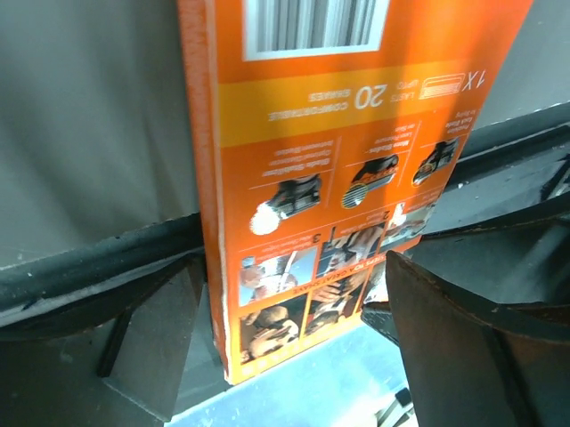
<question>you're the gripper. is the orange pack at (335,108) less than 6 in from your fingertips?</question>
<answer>yep</answer>
